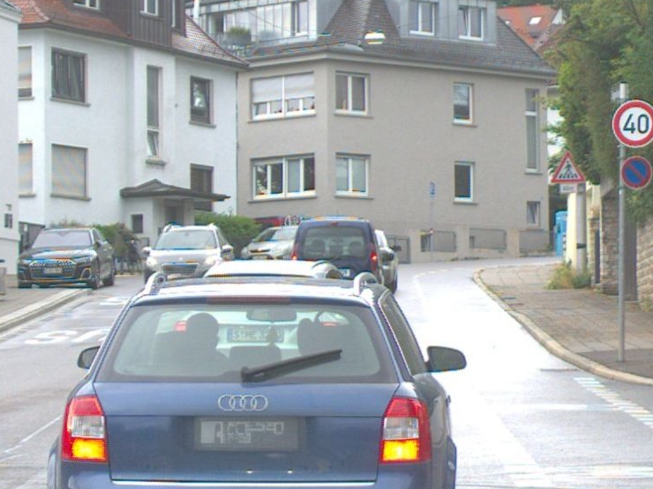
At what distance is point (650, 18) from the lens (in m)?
56.7

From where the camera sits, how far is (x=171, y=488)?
38.9 feet

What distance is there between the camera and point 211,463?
11.8 metres

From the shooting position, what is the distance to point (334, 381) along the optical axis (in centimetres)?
1208

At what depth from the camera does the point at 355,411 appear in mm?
11947

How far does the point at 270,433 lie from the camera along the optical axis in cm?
1183

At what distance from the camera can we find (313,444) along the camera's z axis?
11.8 metres

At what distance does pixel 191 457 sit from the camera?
11.6m
